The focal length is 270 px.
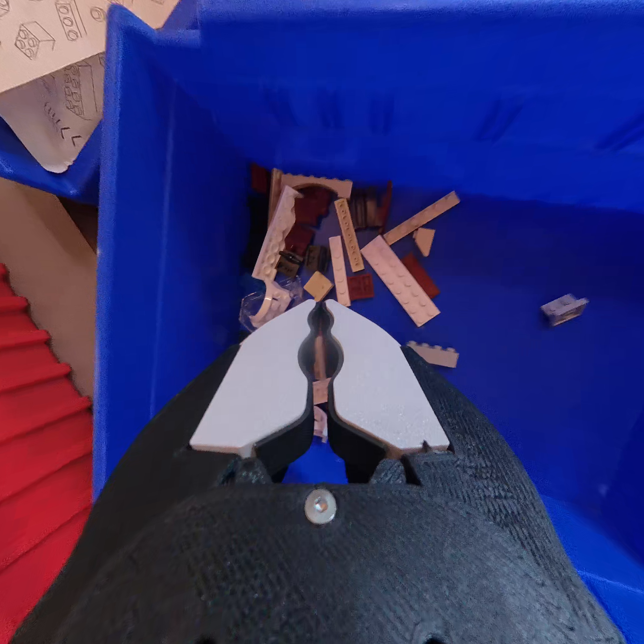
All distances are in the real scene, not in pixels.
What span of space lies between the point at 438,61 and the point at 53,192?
0.21 meters

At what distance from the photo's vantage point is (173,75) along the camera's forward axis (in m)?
0.12

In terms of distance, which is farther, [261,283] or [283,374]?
[261,283]

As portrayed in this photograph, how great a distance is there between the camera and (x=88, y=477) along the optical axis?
0.636ft

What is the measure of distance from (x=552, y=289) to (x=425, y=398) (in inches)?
5.75

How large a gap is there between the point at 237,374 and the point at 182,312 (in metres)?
0.09

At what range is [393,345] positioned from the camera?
0.317 ft

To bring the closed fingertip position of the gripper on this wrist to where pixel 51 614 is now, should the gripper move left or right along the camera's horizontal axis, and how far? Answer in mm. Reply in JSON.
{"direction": "left", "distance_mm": 40}

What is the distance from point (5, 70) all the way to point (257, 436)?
21.9 centimetres

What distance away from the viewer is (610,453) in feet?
0.55

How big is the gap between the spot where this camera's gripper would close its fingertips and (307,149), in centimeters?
8.9

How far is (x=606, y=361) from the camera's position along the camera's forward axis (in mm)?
162

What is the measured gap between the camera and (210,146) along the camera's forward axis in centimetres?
14.6

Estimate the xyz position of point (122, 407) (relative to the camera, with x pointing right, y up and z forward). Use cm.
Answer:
(-9.5, -4.1, 12.8)

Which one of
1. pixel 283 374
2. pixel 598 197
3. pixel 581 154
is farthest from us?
pixel 598 197

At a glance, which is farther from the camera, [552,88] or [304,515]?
[552,88]

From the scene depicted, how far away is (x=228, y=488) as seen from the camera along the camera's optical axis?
53 mm

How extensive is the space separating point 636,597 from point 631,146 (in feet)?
0.67

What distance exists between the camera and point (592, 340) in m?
0.16

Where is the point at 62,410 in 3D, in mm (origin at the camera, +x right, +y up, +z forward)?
(-190, -65, 198)

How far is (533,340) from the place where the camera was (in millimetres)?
169

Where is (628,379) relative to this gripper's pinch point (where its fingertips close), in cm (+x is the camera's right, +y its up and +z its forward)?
(18.2, -4.3, 1.6)

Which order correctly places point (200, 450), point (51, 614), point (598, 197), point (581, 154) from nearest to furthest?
point (51, 614) → point (200, 450) → point (581, 154) → point (598, 197)

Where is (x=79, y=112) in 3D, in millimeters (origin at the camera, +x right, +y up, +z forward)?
(-147, 127, 164)

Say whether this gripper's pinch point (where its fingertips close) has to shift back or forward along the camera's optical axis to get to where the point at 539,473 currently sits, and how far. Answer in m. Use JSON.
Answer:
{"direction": "forward", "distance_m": 0.033}

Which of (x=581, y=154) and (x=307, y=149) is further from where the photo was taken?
(x=307, y=149)

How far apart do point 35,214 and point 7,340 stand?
0.10 m
